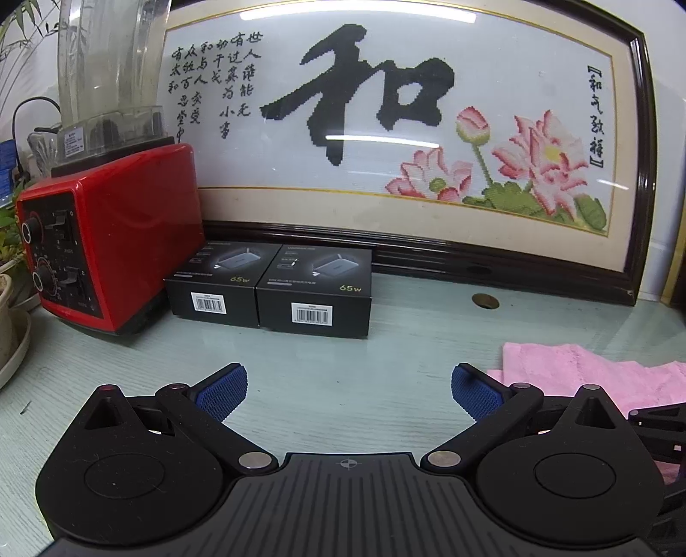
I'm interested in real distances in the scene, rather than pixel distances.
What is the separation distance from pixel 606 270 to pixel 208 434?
49.5 cm

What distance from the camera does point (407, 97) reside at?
33.7 centimetres

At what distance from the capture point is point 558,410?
79 millimetres

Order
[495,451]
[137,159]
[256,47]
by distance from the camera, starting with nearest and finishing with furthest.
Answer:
1. [495,451]
2. [137,159]
3. [256,47]

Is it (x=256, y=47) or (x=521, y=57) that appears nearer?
(x=521, y=57)

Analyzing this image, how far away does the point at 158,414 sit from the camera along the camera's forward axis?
0.257ft

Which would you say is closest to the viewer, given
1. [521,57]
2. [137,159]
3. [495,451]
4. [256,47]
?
[495,451]

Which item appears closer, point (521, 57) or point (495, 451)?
point (495, 451)

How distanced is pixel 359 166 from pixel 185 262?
23.2 cm

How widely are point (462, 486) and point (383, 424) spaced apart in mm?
174

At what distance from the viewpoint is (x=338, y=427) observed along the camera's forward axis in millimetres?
211

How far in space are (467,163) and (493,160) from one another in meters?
0.035

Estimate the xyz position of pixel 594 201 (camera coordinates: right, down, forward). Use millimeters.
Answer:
(333, -121, 331)

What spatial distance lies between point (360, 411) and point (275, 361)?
86 mm

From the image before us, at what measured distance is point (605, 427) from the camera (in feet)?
0.213

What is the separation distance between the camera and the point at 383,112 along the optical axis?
0.347 metres

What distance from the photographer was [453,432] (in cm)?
20.8

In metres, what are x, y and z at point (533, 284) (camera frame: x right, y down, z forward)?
(0.244, -0.007, 0.377)

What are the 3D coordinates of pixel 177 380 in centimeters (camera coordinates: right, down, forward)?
(-14.5, 7.6, 23.3)

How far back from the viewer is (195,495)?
0.046m

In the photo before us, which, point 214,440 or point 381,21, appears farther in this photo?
point 381,21

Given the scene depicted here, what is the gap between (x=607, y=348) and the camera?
283 millimetres

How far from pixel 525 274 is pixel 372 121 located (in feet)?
0.903
